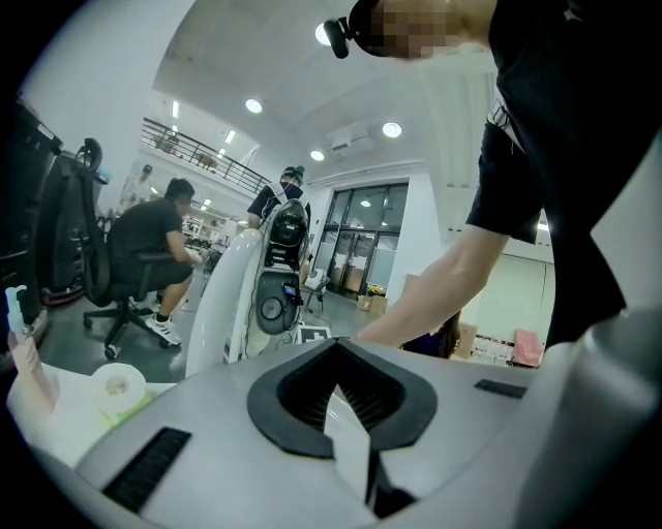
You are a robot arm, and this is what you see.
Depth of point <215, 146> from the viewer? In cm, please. ~444 cm.
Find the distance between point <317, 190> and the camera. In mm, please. ~6894 mm.
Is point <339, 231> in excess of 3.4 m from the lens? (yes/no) Yes.
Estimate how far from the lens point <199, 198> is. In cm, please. ~424 cm.
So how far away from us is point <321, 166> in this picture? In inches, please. ~242 in.
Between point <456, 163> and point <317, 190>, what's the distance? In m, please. ~6.21 m.
